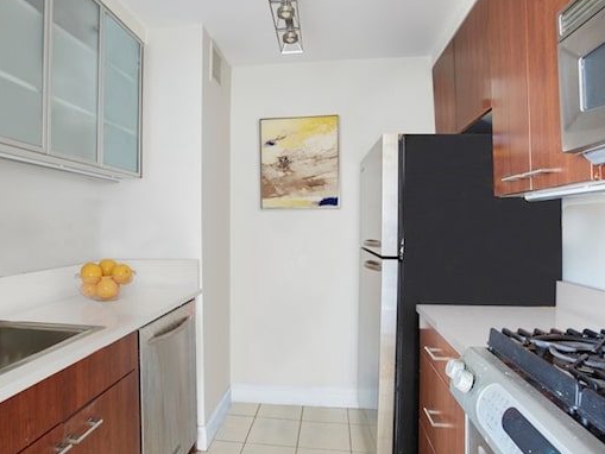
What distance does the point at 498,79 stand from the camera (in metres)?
1.50

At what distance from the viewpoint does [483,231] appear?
169cm

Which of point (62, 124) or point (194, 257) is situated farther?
point (194, 257)

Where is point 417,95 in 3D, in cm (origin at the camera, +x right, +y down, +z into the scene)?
(81, -94, 266)

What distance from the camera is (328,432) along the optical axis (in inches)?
91.6

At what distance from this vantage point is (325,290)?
2.69 meters

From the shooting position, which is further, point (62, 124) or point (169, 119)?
point (169, 119)

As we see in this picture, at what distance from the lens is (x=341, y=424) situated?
242 cm

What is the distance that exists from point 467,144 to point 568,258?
652 millimetres

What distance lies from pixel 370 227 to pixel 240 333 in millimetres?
1330

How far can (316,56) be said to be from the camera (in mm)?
2606

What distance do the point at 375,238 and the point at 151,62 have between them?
1698 millimetres

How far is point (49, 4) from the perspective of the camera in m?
1.39

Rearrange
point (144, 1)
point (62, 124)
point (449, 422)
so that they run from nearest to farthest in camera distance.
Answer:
point (449, 422) < point (62, 124) < point (144, 1)

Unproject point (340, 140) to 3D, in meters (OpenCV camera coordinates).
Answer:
(0.27, -0.63, 2.68)

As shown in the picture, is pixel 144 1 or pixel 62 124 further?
pixel 144 1

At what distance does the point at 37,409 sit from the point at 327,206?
2059 mm

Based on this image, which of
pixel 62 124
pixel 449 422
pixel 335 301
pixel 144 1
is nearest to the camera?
pixel 449 422

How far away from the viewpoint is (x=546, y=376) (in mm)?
825

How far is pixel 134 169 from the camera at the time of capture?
207cm

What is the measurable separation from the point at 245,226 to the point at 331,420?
1464mm

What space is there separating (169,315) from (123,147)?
971 mm

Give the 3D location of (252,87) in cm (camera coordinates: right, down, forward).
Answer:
(-38, -105, 272)
